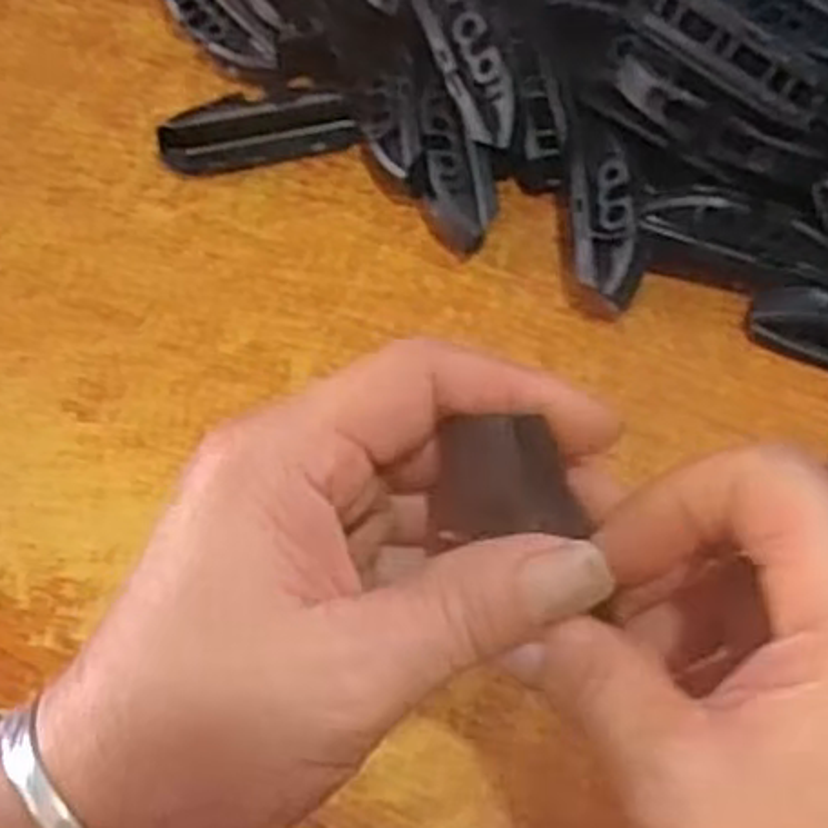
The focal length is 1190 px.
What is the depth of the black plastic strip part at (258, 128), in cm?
42.5
